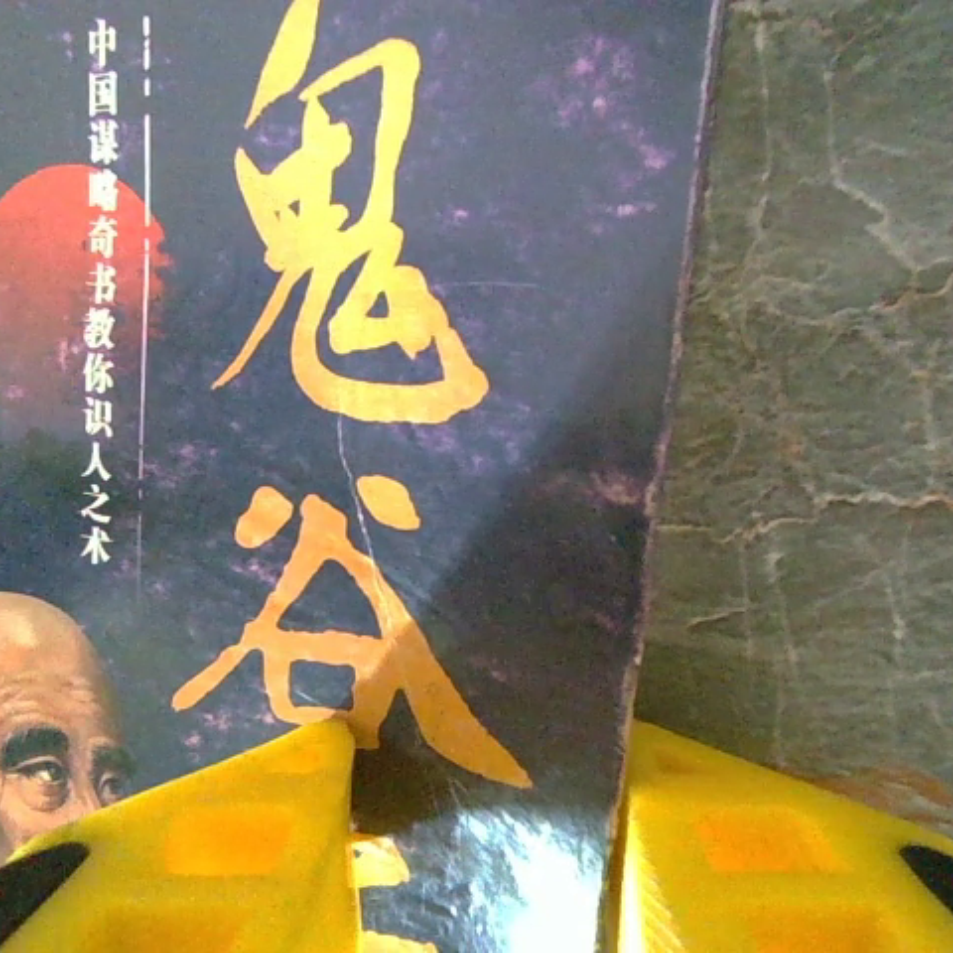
What's the straight-line gap from fingertip to the dark bearded-man paperback at (265, 322)?
1. 4 inches
2. 2 inches

2

